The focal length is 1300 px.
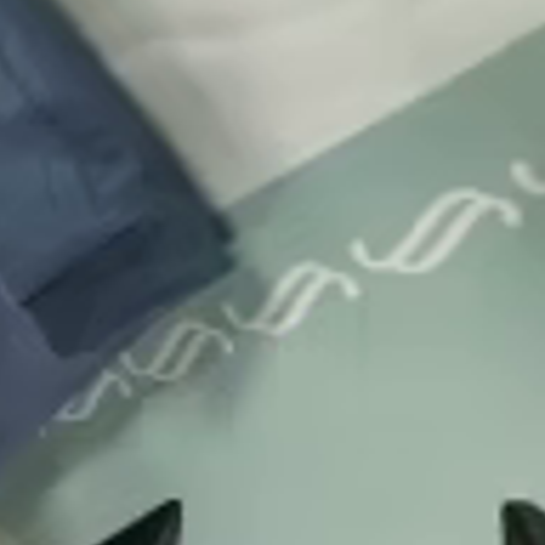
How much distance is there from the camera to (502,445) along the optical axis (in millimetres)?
213

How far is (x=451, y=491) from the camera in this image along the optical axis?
0.736 ft

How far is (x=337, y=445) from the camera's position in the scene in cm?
24.0

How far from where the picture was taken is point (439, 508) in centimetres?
22.8

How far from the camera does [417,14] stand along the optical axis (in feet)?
0.658

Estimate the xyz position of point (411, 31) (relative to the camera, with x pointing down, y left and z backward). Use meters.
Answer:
(-0.037, -0.022, -0.201)

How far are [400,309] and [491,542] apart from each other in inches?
1.71

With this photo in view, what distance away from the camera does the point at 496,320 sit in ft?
0.676

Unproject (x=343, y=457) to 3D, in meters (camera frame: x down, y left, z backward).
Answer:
(0.034, -0.013, -0.240)

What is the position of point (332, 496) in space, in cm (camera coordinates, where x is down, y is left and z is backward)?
(4.3, -1.1, -24.6)

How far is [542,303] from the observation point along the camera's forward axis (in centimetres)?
19.9

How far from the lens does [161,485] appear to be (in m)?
0.285

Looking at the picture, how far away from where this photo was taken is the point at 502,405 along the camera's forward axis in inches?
8.29

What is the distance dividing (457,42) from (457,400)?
0.197 ft
